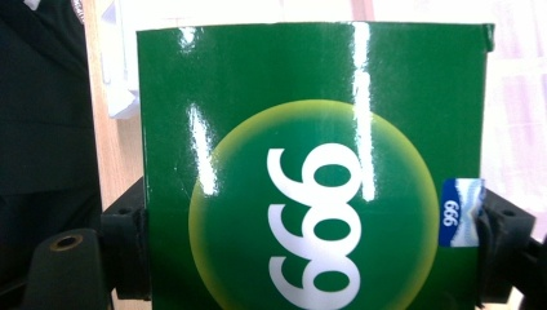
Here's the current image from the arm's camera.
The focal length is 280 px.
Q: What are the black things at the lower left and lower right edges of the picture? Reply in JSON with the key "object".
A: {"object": "gripper fingers"}
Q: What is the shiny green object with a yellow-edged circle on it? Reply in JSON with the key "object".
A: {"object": "box"}
Q: What depth does the camera see the green box at (310, 169) at? Answer in a sentence.
A: The photo places the green box at (310, 169) at a depth of 6.2 centimetres.
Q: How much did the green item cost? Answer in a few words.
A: Can't tell from the photo.
